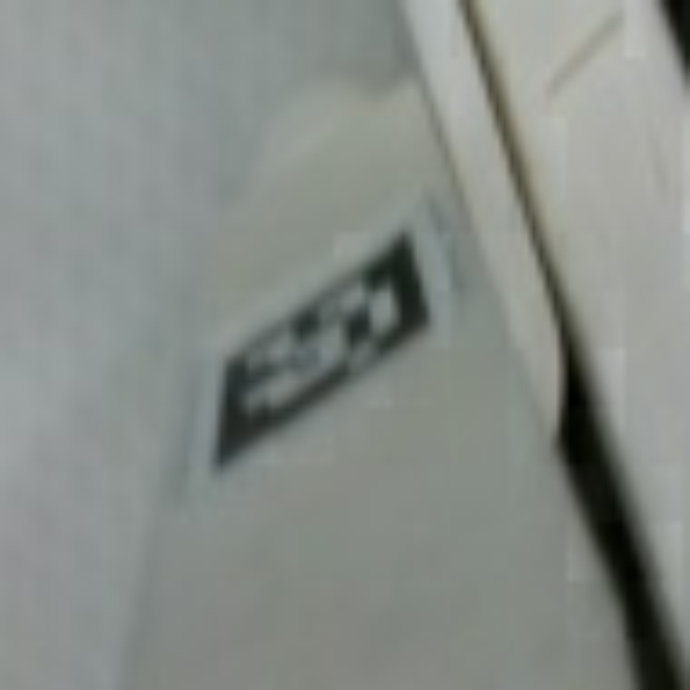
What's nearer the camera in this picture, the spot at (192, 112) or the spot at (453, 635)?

the spot at (453, 635)

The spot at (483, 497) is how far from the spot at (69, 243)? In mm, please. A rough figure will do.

119 mm

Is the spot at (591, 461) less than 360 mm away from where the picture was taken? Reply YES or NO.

YES

